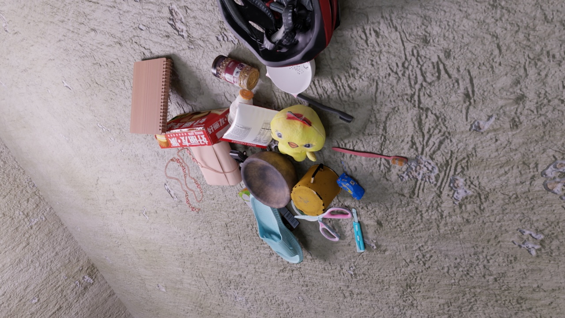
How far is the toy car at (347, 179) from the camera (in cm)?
97.5
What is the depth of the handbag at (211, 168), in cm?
116.6
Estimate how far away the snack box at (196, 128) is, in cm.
114.7
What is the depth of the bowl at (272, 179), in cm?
108.2
